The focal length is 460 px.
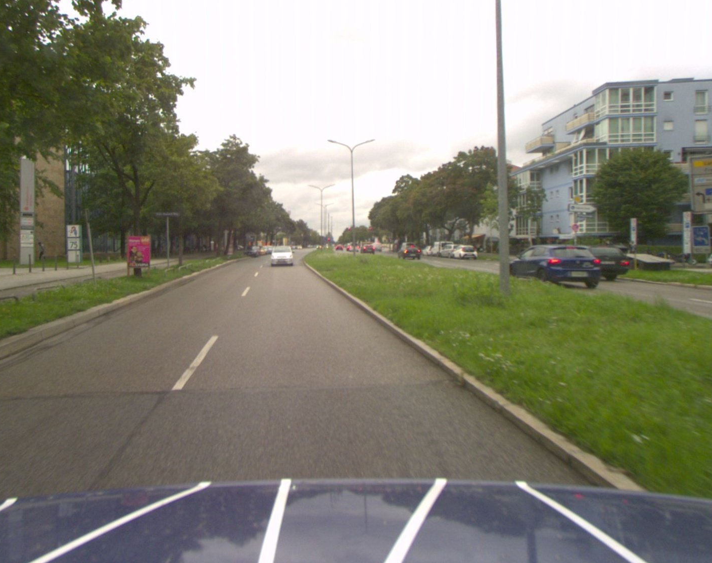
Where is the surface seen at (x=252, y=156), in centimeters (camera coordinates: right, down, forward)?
(-1177, -1381, 4873)

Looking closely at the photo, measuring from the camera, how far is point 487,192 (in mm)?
57914

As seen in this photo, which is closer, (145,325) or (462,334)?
(462,334)

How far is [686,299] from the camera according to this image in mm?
15288

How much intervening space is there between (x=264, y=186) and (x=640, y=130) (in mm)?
36601

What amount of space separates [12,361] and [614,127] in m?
51.8

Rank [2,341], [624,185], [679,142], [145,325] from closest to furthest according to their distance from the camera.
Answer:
[2,341] < [145,325] < [624,185] < [679,142]

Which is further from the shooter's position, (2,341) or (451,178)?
(451,178)

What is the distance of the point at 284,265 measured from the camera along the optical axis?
32842mm

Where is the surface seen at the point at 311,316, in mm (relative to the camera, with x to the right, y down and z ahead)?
(-1157, 806, 10988)

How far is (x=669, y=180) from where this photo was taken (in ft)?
139

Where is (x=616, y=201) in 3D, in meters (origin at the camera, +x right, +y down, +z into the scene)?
(21.91, -7.11, 43.48)

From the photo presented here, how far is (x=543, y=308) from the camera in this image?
32.3 ft

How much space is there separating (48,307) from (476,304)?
983cm

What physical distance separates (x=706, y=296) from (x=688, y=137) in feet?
130

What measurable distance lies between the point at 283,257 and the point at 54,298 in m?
21.9

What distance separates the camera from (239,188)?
46103 mm

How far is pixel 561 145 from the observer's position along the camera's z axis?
5482cm

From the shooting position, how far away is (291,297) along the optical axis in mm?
14824

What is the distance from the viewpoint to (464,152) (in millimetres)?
55088

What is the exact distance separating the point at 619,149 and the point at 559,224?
10951mm

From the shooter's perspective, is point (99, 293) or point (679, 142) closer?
point (99, 293)

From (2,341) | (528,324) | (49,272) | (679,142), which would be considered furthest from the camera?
(679,142)
